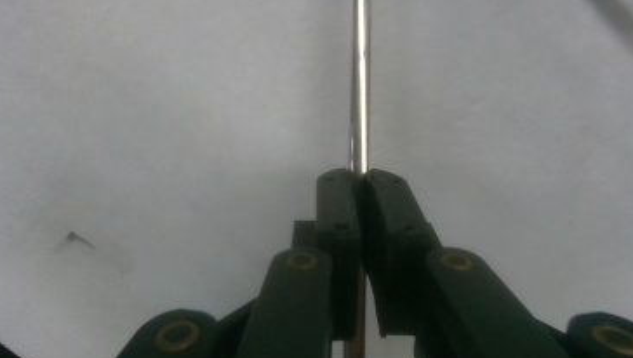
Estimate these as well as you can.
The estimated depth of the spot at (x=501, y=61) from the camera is 0.12 metres.
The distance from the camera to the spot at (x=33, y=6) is 0.12 metres.
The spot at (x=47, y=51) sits 0.12 metres from the camera.
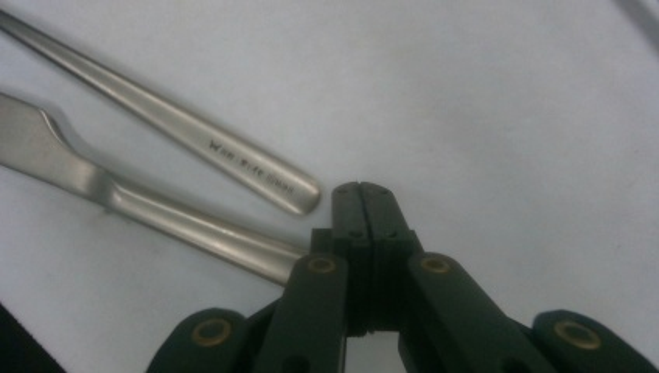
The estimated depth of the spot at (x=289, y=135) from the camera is 0.11 metres.
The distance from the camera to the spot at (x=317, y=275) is 0.06 metres.
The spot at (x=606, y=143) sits 0.11 metres from the camera.
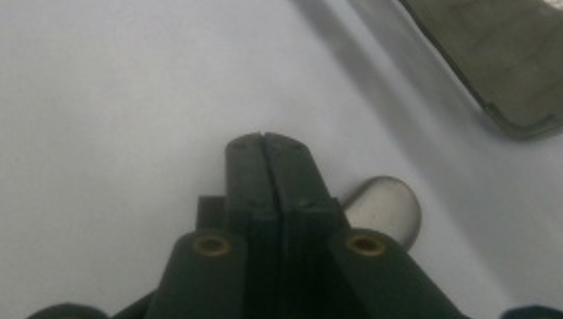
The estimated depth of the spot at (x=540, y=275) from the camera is 0.12 metres.
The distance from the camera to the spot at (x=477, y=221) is 0.12 metres.
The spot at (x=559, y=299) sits 0.12 metres from the camera.
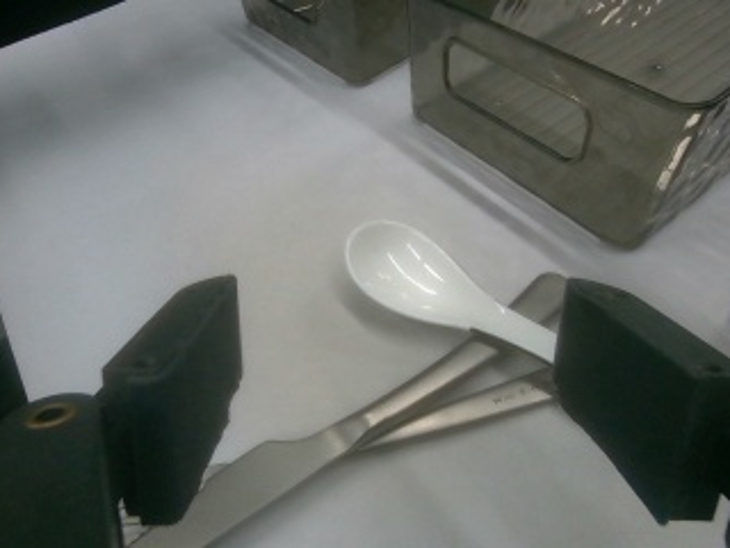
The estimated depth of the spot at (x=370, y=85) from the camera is 0.32 metres.
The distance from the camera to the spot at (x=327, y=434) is 0.17 metres.
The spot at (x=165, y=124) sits 0.33 metres from the camera.
